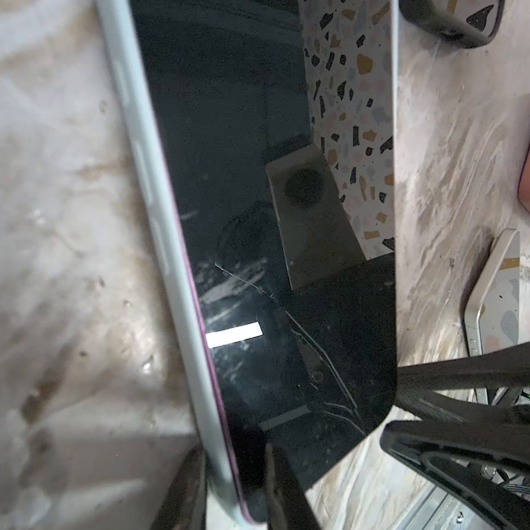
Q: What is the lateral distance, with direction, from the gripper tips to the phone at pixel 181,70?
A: 9 millimeters to the left
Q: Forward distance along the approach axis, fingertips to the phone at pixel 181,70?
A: approx. 14 millimeters
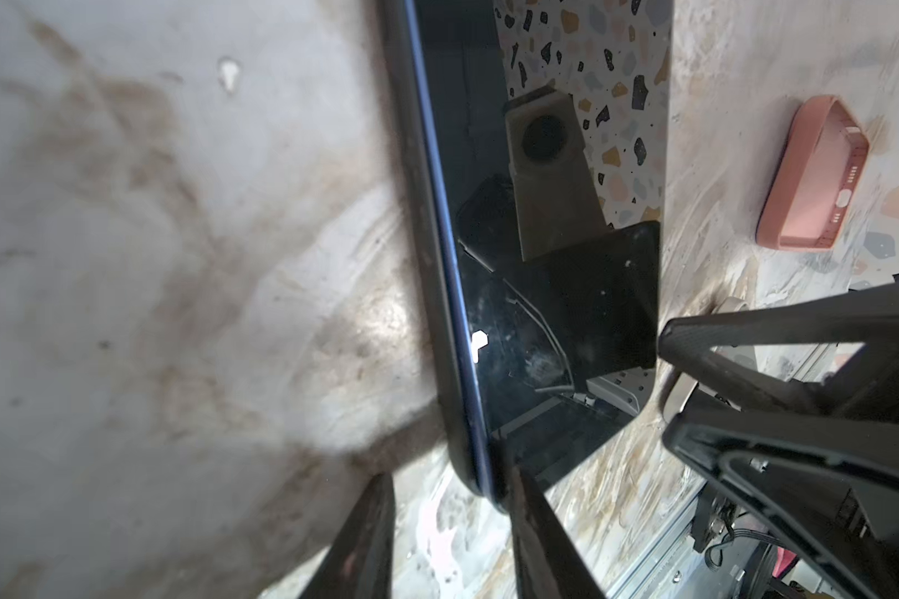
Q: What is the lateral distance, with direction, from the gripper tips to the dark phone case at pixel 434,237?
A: 4 millimeters to the left
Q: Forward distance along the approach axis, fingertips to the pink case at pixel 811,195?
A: approx. 175 millimeters
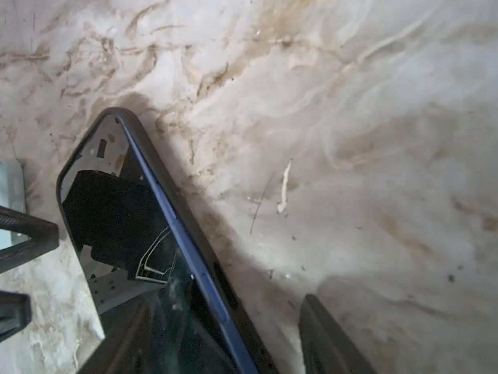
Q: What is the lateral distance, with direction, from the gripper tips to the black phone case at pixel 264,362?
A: 15 millimeters to the right
